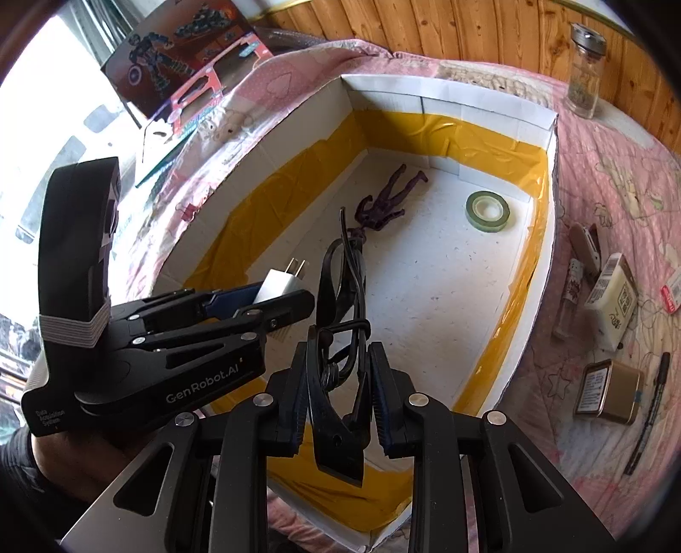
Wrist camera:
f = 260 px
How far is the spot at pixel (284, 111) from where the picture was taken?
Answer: 47 cm
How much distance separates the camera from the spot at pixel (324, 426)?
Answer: 8 cm
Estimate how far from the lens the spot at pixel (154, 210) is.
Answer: 47 cm
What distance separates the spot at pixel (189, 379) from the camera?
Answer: 8 cm
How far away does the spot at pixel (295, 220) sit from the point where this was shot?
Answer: 28 cm
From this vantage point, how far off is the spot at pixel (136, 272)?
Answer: 41 cm
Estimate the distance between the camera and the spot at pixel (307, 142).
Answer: 24 cm
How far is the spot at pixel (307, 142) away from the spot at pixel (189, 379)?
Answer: 24 cm
